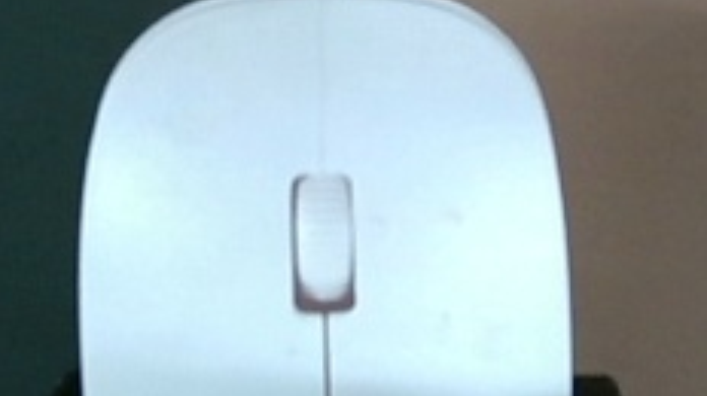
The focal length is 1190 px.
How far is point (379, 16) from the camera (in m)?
0.141
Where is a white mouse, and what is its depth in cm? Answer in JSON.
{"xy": [324, 287], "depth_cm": 13.9}
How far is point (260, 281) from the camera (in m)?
0.139
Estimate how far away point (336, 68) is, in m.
0.140
